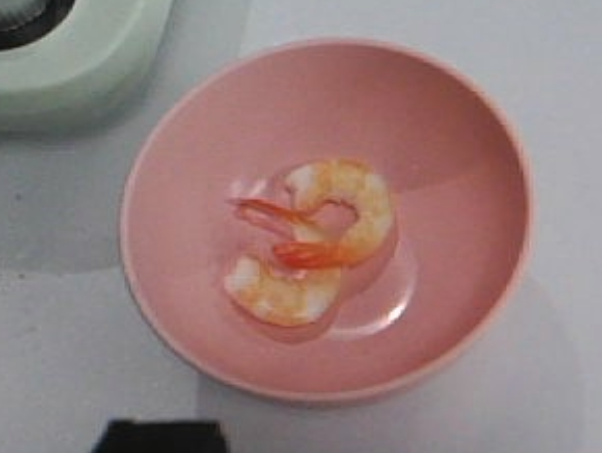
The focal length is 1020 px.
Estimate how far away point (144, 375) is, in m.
0.365
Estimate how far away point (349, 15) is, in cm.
44.3
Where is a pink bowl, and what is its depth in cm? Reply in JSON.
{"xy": [308, 100], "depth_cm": 37.2}
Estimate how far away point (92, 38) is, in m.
0.365
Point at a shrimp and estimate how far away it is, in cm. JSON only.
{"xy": [277, 298], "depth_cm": 35.7}
